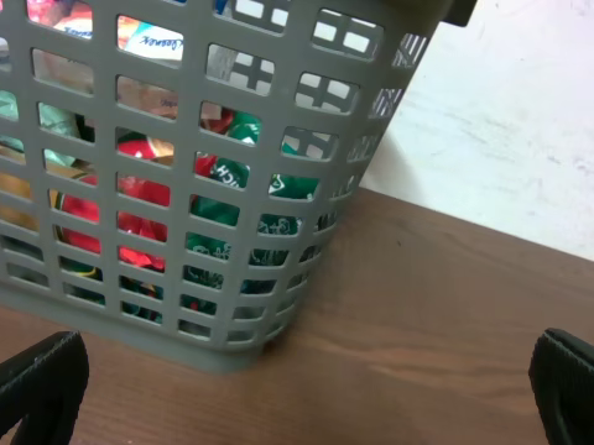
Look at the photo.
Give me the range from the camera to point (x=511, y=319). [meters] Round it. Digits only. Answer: 0.43
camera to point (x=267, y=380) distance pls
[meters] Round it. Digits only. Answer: 0.29
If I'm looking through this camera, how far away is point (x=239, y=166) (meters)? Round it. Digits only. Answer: 0.20
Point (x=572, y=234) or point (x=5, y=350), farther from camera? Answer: point (x=572, y=234)
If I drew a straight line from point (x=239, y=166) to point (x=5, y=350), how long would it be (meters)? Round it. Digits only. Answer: 0.20
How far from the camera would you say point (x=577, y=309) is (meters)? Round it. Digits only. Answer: 0.48
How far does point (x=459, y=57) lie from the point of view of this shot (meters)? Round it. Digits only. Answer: 0.51
